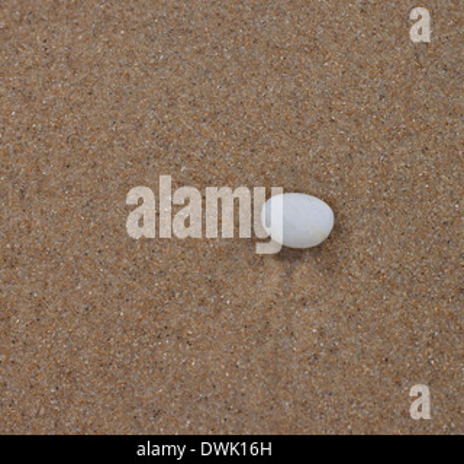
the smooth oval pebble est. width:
2.2 cm
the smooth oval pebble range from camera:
34.3 cm
